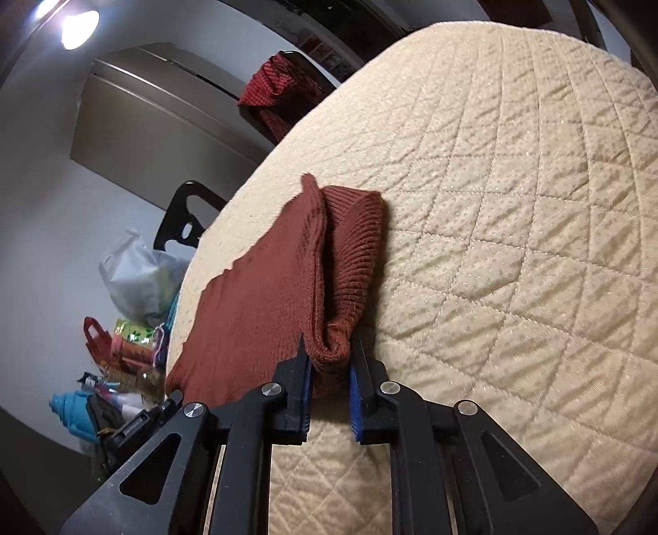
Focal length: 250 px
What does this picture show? A black two-fingered gripper reaches toward a folded knit garment on a quilted surface, with a plastic bag and assorted household items in the background.
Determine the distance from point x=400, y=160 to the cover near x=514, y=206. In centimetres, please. approx. 10.5 cm
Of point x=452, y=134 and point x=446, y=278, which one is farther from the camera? point x=452, y=134
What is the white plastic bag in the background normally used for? It is normally used for carrying or holding things.
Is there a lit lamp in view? Yes, a bright lamp is lit near a corner of the picture.
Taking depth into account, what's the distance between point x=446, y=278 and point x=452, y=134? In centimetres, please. approx. 11.2 cm
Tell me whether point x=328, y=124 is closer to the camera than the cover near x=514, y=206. no
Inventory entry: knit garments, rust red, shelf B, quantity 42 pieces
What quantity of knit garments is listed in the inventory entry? 42 pieces
